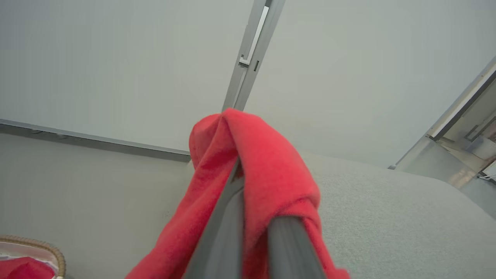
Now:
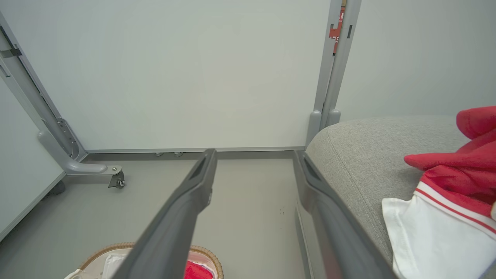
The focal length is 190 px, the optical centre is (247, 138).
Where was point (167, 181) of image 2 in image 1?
[37, 165]
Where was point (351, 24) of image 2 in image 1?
[258, 60]
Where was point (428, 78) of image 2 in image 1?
[309, 119]
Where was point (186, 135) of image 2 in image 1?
[75, 117]
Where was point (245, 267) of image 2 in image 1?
[105, 268]
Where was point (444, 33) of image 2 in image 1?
[324, 90]
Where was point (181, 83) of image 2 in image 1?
[78, 59]
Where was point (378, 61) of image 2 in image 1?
[275, 96]
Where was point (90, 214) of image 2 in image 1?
out of view
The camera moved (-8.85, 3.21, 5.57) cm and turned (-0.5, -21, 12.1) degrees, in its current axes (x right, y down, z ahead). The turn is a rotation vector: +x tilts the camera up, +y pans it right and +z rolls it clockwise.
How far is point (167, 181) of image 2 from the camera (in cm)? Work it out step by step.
In image 1: (37, 165)
Lens distortion: too large to triangulate
Estimated depth ≈ 73.2 cm
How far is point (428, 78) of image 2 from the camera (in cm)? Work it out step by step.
In image 1: (309, 119)
Lens distortion: too large to triangulate
Estimated depth ≈ 58.8 cm
